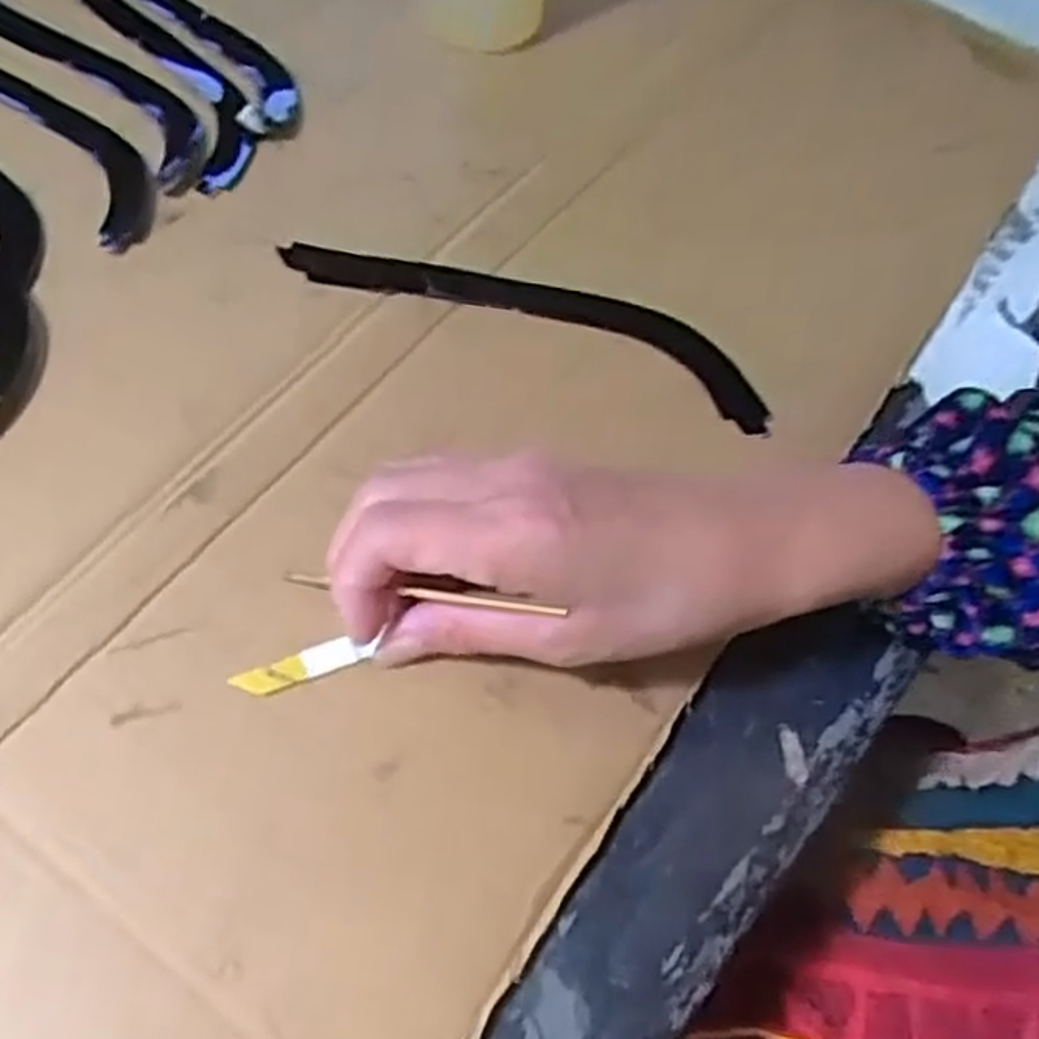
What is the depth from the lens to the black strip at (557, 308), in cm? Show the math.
Edge pixels: (277, 248), (769, 419)
True span parallel to the image plane ~ 21.5 cm
Apparent span = sqrt((769 - 277)**2 + (419 - 248)**2) = 521 px
Focal length ~ 980 px
Depth = focal length * true span / apparent span = 980 * 21.5 / 521 = 40.4 cm
